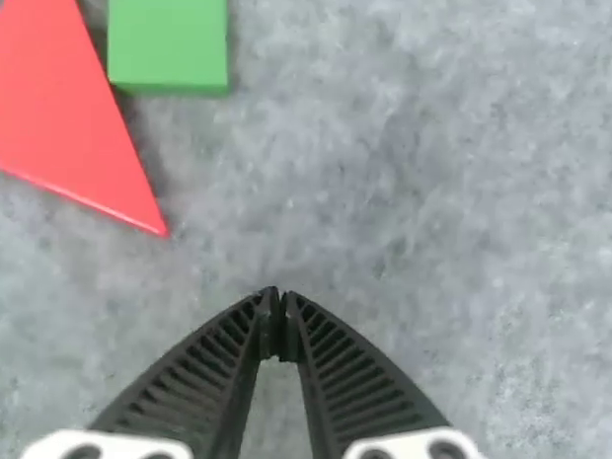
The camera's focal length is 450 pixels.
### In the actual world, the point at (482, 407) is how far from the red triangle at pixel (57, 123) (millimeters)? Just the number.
162

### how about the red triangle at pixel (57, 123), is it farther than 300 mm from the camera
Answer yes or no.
No

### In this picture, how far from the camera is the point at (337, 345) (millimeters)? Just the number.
104

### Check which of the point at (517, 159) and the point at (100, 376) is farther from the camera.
point at (517, 159)

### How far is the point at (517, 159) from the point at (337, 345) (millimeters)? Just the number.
114

